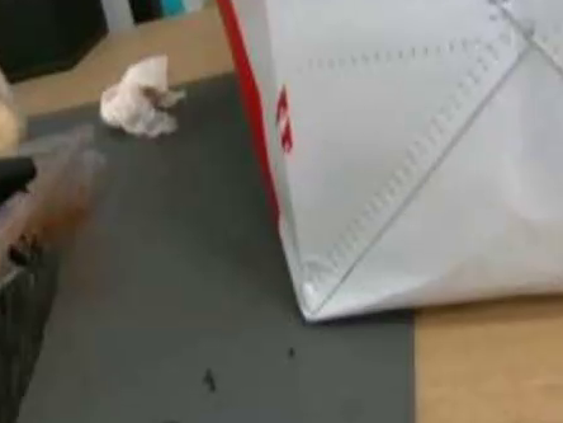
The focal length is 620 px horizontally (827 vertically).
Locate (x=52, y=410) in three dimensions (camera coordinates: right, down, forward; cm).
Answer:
(-11.7, 7.7, 30.5)

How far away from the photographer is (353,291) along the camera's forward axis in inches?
11.67

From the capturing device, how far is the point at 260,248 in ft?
1.215

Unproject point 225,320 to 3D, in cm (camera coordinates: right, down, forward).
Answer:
(-3.1, 4.4, 32.7)

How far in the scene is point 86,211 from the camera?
1.506ft

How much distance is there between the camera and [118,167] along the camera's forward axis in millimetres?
506

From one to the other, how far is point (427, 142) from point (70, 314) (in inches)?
8.87

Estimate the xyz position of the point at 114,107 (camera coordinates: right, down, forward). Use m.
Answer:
(-0.149, -0.069, 0.548)

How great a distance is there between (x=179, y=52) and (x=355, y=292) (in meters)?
0.468

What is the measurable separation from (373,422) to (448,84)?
10.9 cm

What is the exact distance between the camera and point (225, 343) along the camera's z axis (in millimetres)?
313

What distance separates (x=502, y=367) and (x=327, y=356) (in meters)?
0.078

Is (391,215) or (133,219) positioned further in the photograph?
(133,219)

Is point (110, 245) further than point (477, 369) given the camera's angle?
Yes

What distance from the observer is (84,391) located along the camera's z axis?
31.2 centimetres

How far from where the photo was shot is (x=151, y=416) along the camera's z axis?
11.32 inches

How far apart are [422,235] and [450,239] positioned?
0.012 m

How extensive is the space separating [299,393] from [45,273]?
0.177 m

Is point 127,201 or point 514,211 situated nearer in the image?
point 514,211

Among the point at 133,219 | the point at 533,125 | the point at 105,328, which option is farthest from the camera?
the point at 133,219

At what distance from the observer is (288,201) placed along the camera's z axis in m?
0.297

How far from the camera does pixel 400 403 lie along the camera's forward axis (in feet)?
0.863

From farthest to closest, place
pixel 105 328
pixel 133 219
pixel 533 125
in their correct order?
pixel 133 219 > pixel 105 328 > pixel 533 125
